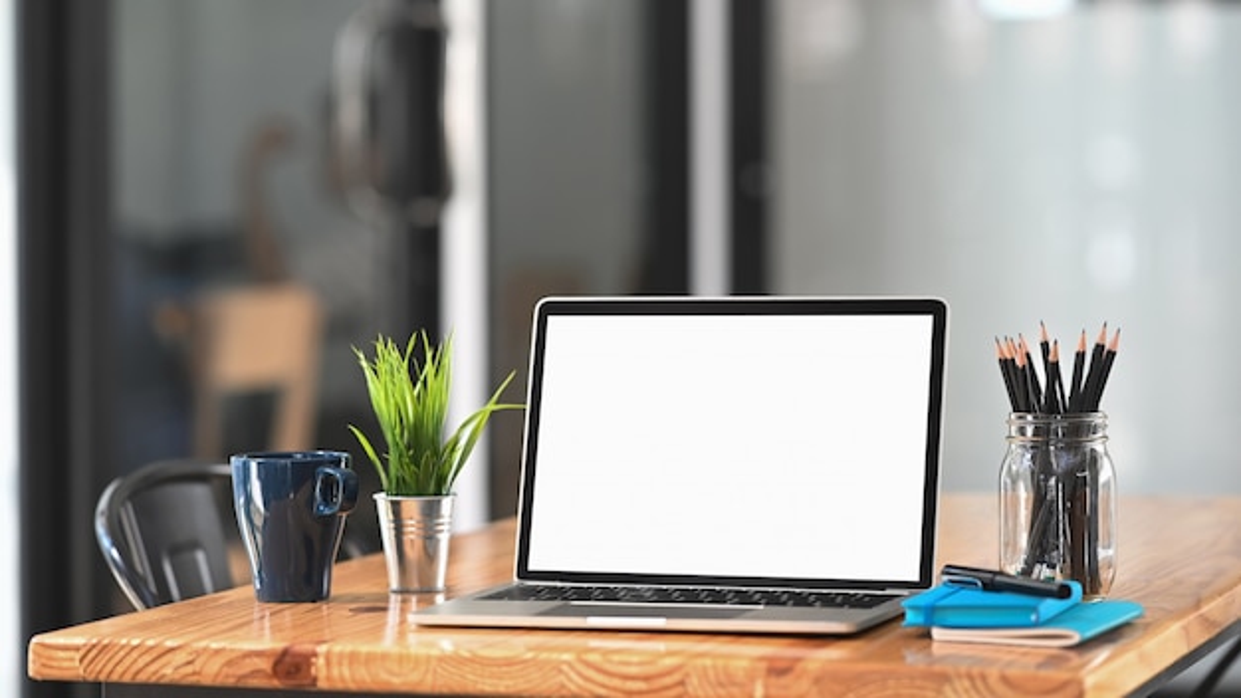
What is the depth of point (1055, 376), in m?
2.188
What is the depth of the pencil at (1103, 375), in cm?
218.8
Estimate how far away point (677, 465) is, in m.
2.197
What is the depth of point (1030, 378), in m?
2.193
